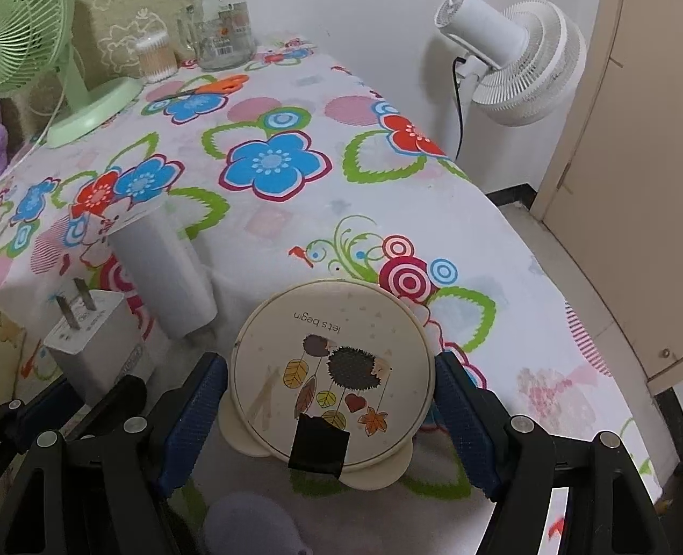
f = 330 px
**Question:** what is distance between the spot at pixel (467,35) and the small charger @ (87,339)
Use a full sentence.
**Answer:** The actual distance between the spot at pixel (467,35) and the small charger @ (87,339) is close to 62.5 centimeters.

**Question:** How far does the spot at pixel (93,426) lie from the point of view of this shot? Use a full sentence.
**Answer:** Looking through the camera, the spot at pixel (93,426) is about 8.6 centimeters away.

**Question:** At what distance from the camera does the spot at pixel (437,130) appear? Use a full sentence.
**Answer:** Looking through the camera, the spot at pixel (437,130) is about 77.4 centimeters away.

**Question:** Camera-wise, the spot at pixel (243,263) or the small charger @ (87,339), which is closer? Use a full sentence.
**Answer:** The nearer to the camera, of the spot at pixel (243,263) and the small charger @ (87,339), is the small charger @ (87,339).

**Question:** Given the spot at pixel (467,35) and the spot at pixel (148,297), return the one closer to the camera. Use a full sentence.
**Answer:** Between the spot at pixel (467,35) and the spot at pixel (148,297), the one more in the foreground is the spot at pixel (148,297).

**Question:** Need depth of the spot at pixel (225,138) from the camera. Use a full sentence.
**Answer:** From the viewpoint of this photo, the spot at pixel (225,138) is 25.4 centimeters away.

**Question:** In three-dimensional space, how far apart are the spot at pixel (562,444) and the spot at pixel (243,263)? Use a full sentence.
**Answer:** The Euclidean distance from the spot at pixel (562,444) to the spot at pixel (243,263) measures 16.9 centimeters.

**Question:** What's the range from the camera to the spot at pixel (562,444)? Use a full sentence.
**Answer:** Measured from the camera, the spot at pixel (562,444) is 6.6 centimeters away.

